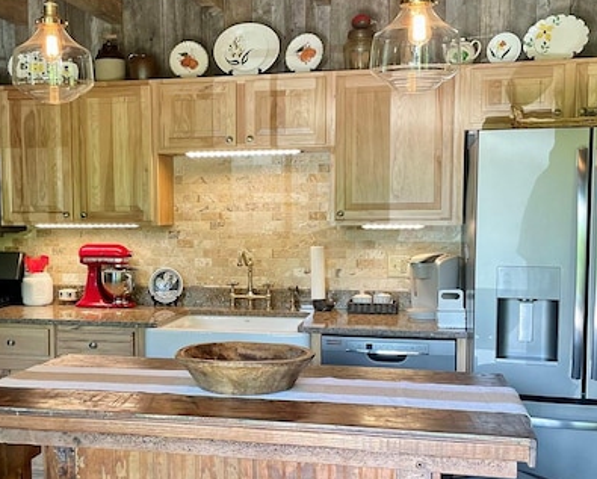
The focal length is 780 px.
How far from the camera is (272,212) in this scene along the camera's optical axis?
4.44m

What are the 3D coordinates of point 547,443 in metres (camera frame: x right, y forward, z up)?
(1.04, 3.33, -0.86)

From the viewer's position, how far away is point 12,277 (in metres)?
4.53

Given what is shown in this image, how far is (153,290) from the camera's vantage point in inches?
175

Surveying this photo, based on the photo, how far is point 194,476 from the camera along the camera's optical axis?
7.47 ft

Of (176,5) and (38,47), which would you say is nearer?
(38,47)

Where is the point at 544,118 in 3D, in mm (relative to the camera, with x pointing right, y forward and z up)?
(1080, 3553, 530)

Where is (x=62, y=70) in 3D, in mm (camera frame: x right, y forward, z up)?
(-776, 2532, 557)

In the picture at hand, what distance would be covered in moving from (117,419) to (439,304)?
210cm

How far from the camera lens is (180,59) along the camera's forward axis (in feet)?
14.2

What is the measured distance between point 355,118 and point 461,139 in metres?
0.53

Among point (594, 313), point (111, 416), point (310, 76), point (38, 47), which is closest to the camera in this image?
point (111, 416)

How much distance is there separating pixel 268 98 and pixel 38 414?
244 centimetres

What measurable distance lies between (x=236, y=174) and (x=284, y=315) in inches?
34.1

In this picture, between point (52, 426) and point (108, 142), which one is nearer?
point (52, 426)

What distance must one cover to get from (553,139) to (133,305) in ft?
7.87

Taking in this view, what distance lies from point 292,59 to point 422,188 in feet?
3.32

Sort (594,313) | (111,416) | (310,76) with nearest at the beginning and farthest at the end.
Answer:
(111,416), (594,313), (310,76)

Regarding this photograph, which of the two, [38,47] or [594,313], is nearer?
[38,47]

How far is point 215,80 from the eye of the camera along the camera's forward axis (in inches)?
162

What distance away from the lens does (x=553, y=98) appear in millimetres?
3883

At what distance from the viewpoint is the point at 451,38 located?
2.39m

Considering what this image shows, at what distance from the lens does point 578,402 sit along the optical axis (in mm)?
3345
